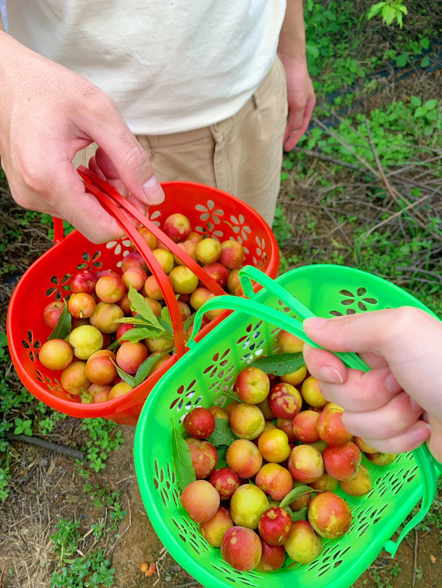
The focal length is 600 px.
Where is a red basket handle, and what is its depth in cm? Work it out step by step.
Pixel: (146, 252)
Edges: (83, 166), (185, 349)
Size in the image = sqrt((185 - 83)^2 + (349 - 166)^2) = 210 px
Actual size ≈ 17.8 cm
Distance = focal length * actual size / size in the image = 600 * 17.8 / 210 = 50.9 cm
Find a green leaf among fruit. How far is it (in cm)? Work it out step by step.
Pixel: (182, 460)
Edges: (172, 420), (186, 485)
Size in the image = sqrt((186 - 172)^2 + (485 - 420)^2) = 66 px
Actual size ≈ 6.0 cm
Distance = focal length * actual size / size in the image = 600 * 6.0 / 66 = 54.5 cm
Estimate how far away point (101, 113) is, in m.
0.46
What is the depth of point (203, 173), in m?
0.65
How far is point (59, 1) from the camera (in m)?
0.50
